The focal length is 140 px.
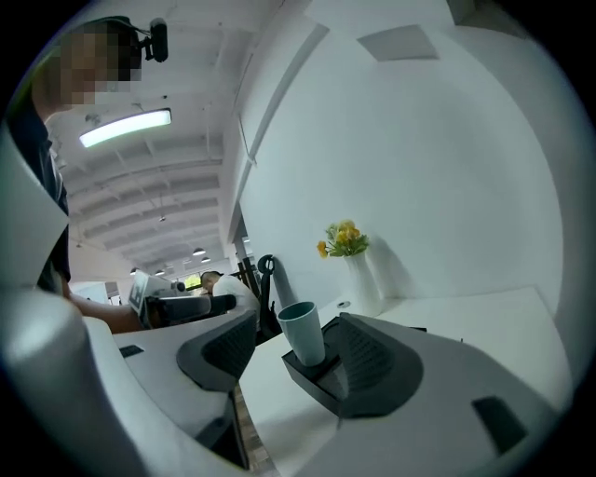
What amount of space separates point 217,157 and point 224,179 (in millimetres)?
450

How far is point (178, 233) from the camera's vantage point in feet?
12.714

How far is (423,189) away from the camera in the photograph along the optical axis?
1.063 ft

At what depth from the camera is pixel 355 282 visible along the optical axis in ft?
1.481

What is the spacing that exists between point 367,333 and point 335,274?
70.2 centimetres

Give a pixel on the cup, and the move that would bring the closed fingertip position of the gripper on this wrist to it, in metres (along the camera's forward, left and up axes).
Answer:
(301, 331), offset (0.114, -0.011, -0.106)

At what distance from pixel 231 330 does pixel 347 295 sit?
0.717m

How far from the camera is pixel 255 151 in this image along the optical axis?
3.951 feet

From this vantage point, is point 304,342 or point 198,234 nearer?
point 304,342

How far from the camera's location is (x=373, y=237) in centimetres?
50.7

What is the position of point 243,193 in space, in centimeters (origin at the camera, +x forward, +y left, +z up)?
(183.6, 77.9, 66.2)

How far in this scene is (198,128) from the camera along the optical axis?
1647mm

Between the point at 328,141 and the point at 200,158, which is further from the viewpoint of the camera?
the point at 200,158

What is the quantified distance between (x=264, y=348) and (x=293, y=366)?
29.9cm

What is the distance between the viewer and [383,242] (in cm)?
48.0

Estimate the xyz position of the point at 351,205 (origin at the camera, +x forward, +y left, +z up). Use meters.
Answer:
(0.560, -0.220, 0.148)

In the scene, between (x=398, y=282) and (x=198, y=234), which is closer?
(x=398, y=282)

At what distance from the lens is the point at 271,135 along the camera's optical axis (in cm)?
93.9
